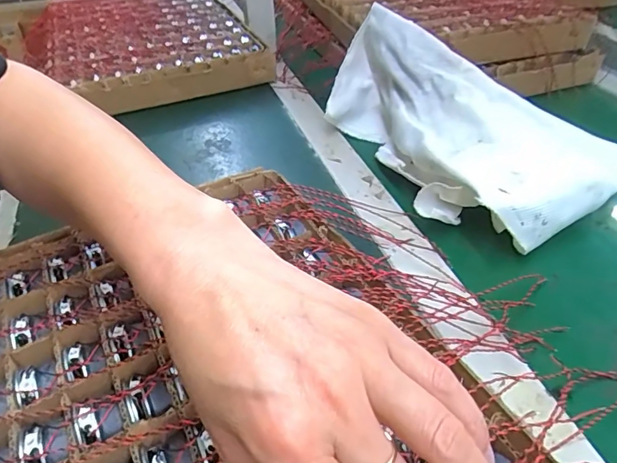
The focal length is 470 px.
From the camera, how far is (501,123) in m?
0.424

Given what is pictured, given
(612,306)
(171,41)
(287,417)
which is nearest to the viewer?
(287,417)

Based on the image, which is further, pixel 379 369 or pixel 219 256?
pixel 219 256

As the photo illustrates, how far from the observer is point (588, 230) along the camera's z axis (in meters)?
0.390

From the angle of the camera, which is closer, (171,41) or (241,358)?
(241,358)

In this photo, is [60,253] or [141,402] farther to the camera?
[60,253]

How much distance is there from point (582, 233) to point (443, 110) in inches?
6.76

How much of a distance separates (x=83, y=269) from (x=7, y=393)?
9.5 centimetres

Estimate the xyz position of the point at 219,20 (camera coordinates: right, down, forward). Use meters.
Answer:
(-0.145, -0.344, 0.753)

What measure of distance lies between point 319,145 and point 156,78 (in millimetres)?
242

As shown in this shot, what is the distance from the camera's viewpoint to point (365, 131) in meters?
0.532

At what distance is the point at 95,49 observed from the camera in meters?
0.671

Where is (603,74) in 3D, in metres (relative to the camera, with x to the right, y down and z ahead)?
(0.374, -0.200, 0.587)

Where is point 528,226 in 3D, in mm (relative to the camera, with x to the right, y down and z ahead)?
(166, -4, 352)

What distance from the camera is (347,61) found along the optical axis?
514 millimetres

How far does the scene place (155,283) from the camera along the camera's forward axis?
0.194m

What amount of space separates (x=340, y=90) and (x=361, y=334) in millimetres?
402

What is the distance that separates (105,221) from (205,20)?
640 mm

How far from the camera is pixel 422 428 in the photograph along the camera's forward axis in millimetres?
153

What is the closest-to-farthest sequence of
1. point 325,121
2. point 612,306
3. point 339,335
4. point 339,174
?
point 339,335 → point 612,306 → point 339,174 → point 325,121

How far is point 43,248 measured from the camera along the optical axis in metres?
0.340

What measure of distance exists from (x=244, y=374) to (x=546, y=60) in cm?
56.5

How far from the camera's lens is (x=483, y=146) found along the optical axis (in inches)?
16.35
